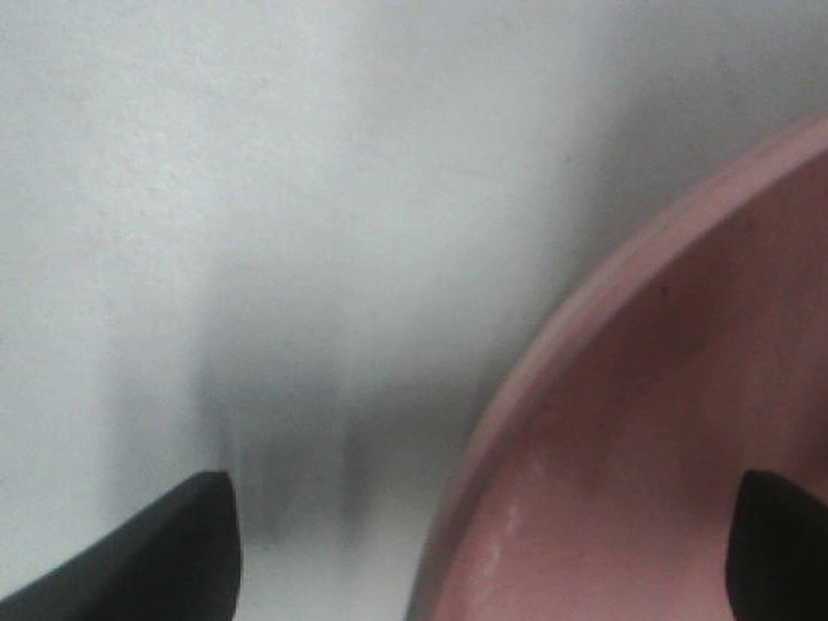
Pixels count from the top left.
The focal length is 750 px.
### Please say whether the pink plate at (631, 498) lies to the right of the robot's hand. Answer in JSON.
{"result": true}

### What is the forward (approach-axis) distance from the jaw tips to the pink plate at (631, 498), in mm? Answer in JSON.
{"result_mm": 6}

